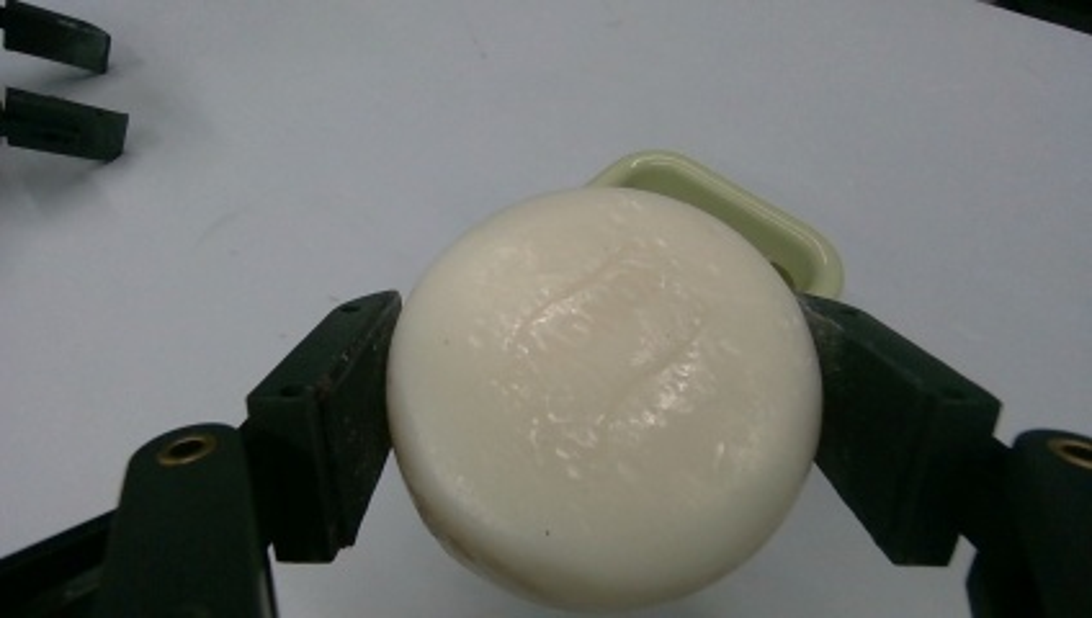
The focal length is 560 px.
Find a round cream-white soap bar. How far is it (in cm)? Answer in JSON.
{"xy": [603, 366], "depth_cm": 7.4}
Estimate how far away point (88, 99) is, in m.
0.290
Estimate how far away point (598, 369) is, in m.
0.074
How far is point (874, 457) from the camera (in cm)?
7.5
